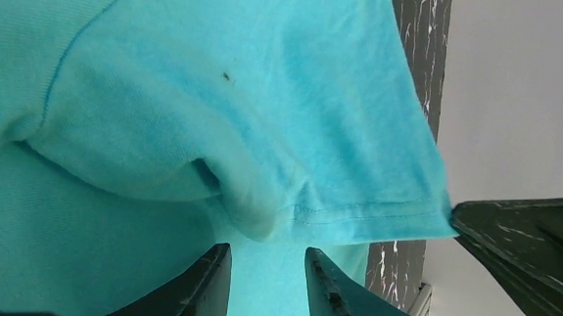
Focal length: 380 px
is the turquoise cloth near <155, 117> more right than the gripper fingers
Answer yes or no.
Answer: No.
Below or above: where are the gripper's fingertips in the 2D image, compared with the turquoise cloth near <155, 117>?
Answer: Below.
